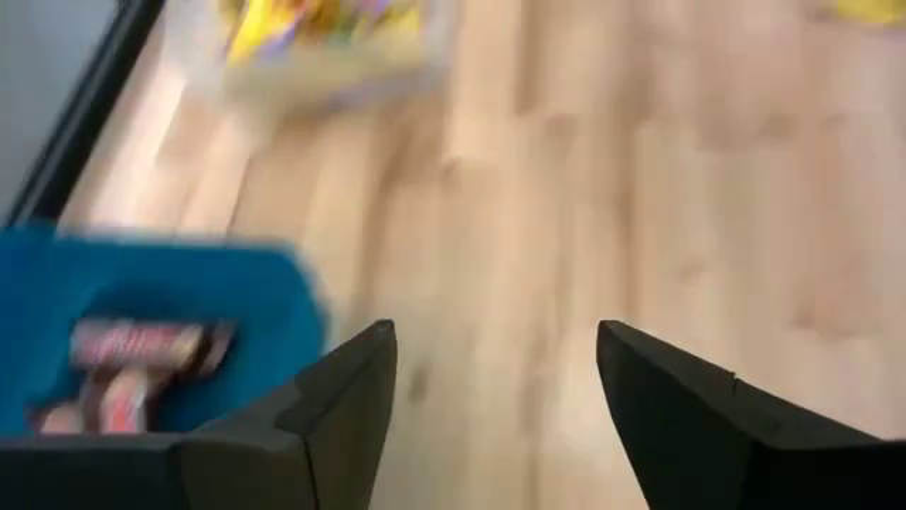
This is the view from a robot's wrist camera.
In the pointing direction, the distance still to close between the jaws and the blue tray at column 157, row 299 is 0.171 m.
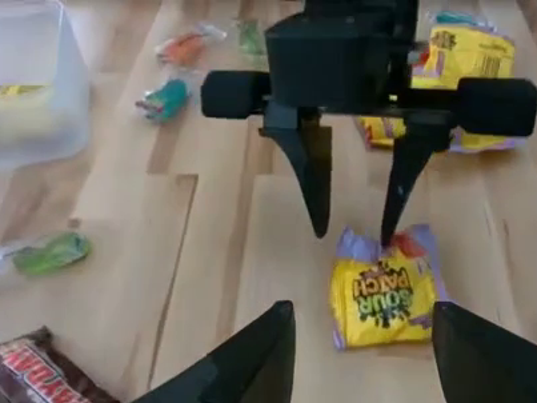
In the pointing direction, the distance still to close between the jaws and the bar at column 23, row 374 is 0.092 m.
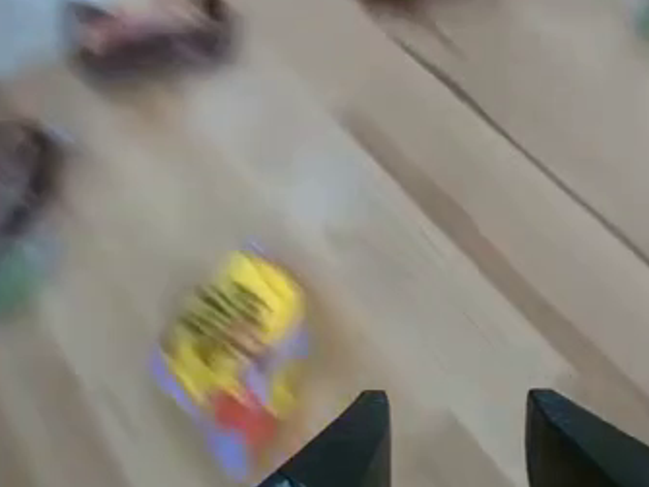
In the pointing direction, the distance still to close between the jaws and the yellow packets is 0.134 m.
